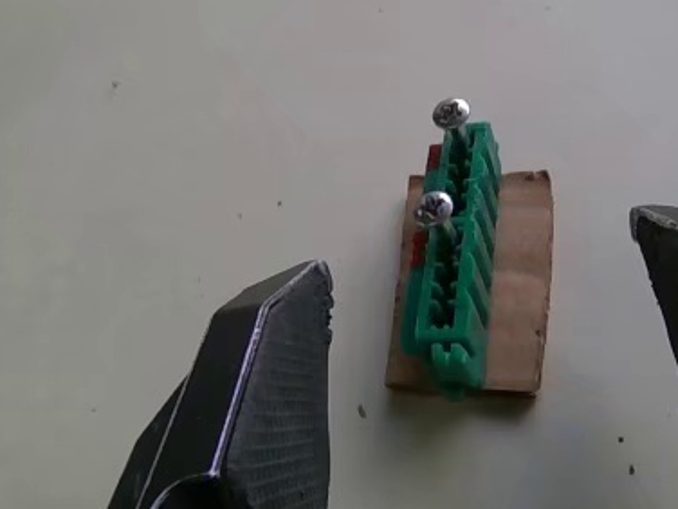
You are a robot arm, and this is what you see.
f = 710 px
The camera's distance to the green screw strip seen at (451, 262) comes out to 4 in.
Seen from the camera, the surface at (374, 327) lies at a depth of 5 in.
The Euclidean distance from the surface at (597, 347) to the green screw strip seen at (451, 262) measures 1 in.
The distance from the camera to the surface at (581, 293) is 4 in.
The surface at (114, 360) sits 5 in from the camera.
